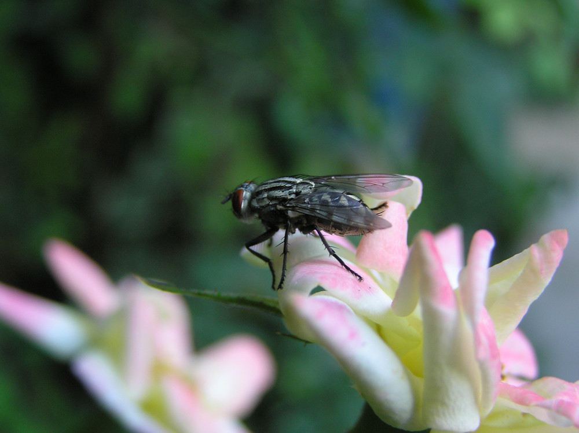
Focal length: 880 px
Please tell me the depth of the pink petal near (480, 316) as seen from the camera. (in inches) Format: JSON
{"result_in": 2}

